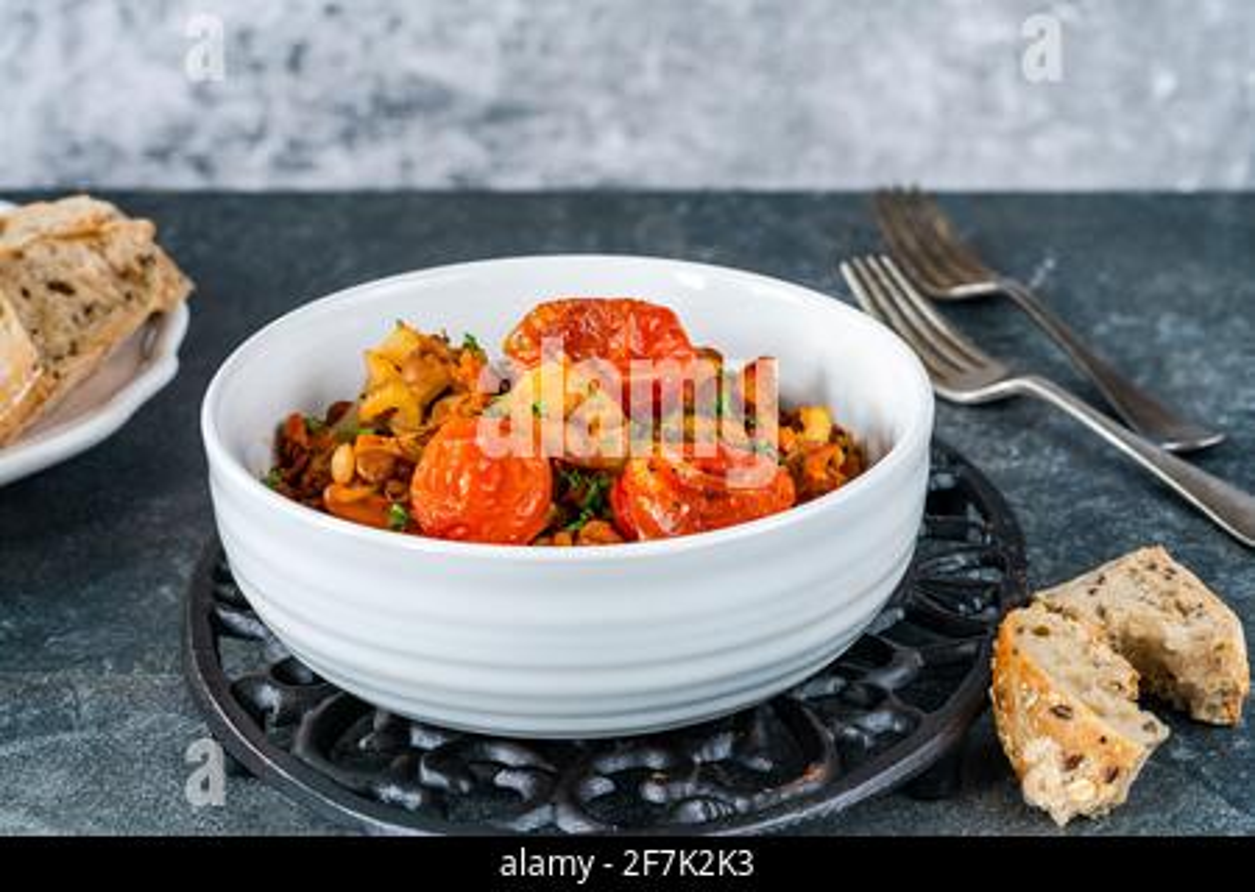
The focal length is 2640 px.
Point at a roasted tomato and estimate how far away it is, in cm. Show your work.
Location: (601, 333)
Endpoints: (511, 333), (687, 335)
Size in the image = sqrt((687 - 511)^2 + (335 - 333)^2) = 176 px
True size: about 3.9 cm
Distance = focal length * true size / size in the image = 2640 * 3.9 / 176 = 58.5 cm
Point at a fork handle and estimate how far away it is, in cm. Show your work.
Location: (1114, 380)
Endpoints: (999, 280), (1206, 447)
Size in the image = sqrt((1206 - 999)^2 + (447 - 280)^2) = 266 px
True size: about 7.2 cm
Distance = focal length * true size / size in the image = 2640 * 7.2 / 266 = 71.5 cm
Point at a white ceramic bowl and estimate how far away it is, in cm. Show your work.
Location: (575, 597)
Endpoints: (224, 531), (921, 508)
Size in the image = sqrt((921 - 224)^2 + (531 - 508)^2) = 697 px
True size: about 14.0 cm
Distance = focal length * true size / size in the image = 2640 * 14.0 / 697 = 53.0 cm
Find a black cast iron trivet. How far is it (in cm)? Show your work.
Location: (656, 770)
Endpoints: (238, 762), (983, 670)
Size in the image = sqrt((983 - 238)^2 + (762 - 670)^2) = 751 px
True size: about 15.8 cm
Distance = focal length * true size / size in the image = 2640 * 15.8 / 751 = 55.5 cm
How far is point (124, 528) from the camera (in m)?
0.669
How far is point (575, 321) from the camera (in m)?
0.594
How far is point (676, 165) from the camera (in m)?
0.975
